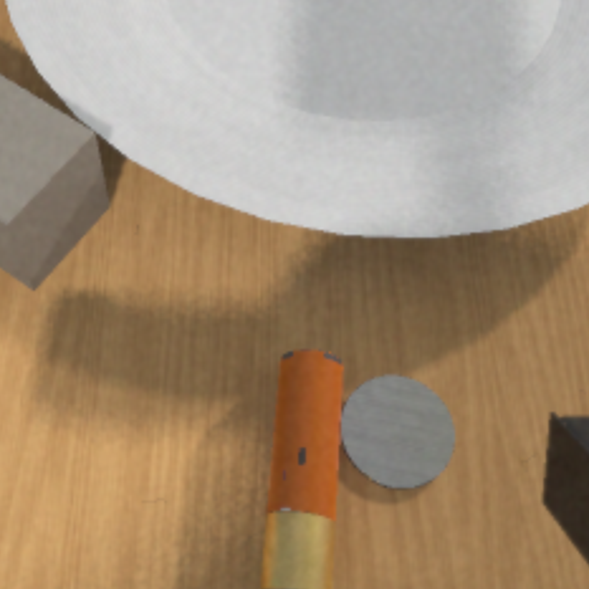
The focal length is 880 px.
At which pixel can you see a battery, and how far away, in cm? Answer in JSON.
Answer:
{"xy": [304, 479], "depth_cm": 18.3}

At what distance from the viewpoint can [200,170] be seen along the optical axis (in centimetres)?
20.8

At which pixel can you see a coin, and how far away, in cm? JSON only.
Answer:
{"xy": [398, 433], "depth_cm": 20.2}

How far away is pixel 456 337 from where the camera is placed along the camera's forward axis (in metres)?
0.216

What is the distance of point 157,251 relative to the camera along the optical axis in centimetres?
21.9

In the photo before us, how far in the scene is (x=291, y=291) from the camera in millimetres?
217
